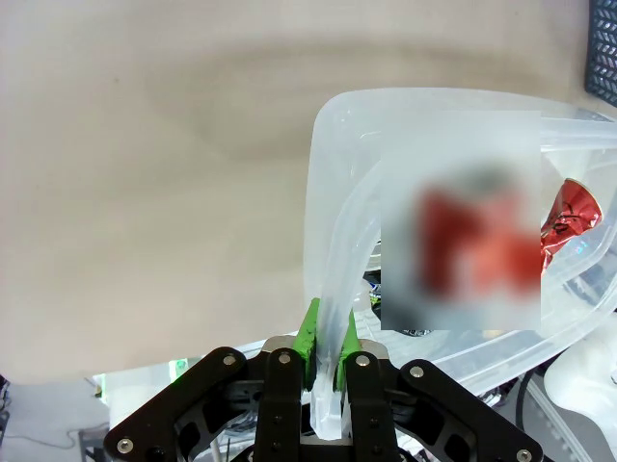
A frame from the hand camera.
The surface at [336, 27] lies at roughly 25 centimetres from the camera.
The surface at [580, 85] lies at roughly 37 centimetres from the camera.
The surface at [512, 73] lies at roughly 33 centimetres from the camera.
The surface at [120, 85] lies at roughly 23 centimetres from the camera.
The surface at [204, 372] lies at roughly 10 centimetres from the camera.
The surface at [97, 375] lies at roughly 38 centimetres from the camera.
